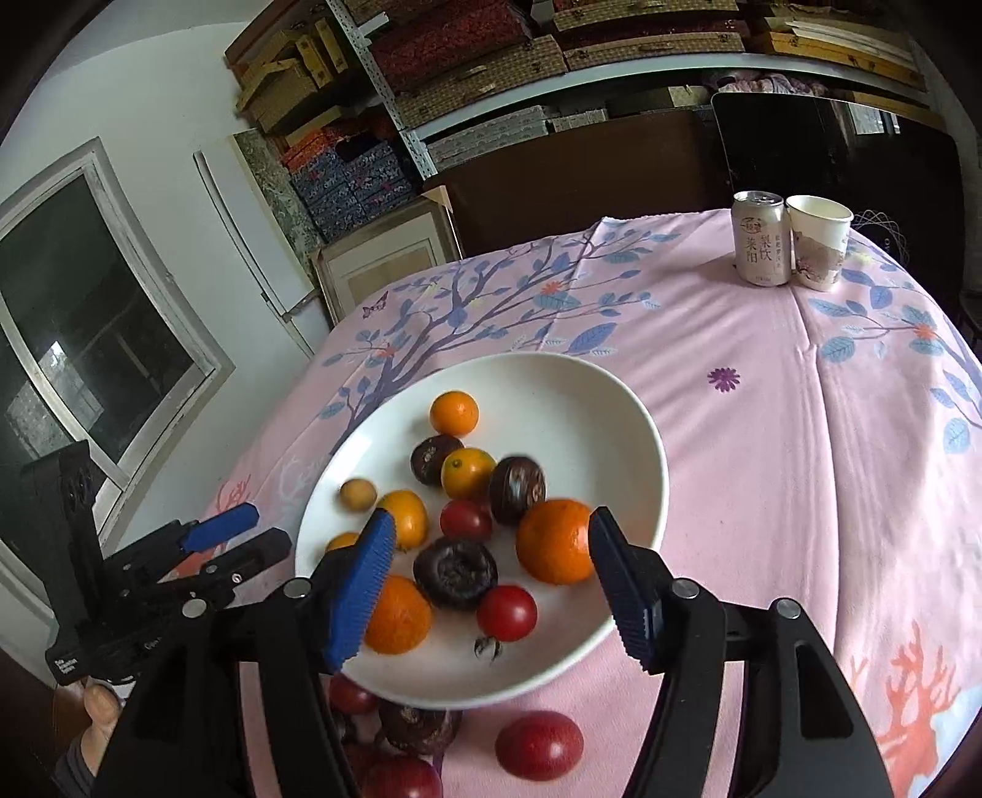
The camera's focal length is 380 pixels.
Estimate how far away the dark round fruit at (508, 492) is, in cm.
20.9
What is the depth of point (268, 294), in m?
1.232
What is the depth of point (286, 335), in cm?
132.4
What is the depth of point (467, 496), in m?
0.226
